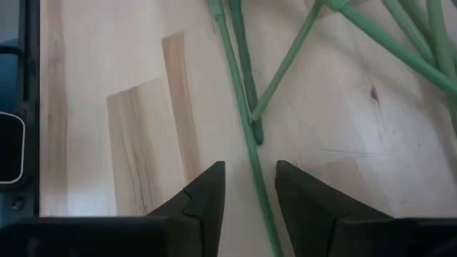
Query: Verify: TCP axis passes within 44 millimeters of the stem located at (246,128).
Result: Yes
